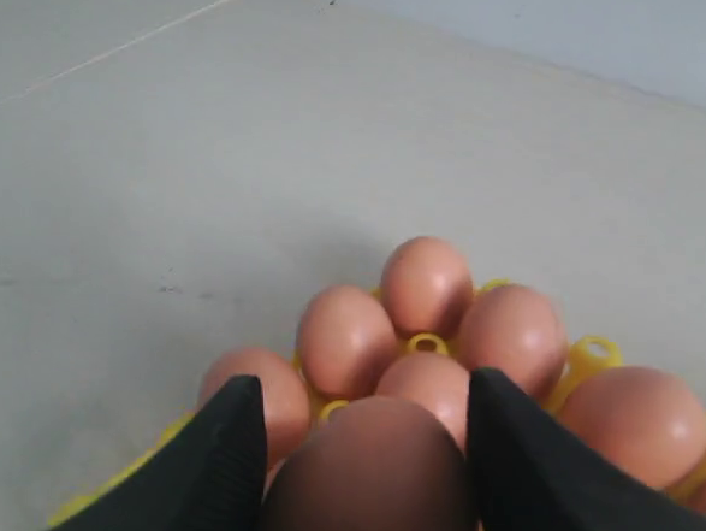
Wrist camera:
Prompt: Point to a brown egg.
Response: x=365, y=484

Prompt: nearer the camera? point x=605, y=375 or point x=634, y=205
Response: Point x=605, y=375.

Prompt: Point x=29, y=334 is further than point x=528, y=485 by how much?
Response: Around 28 cm.

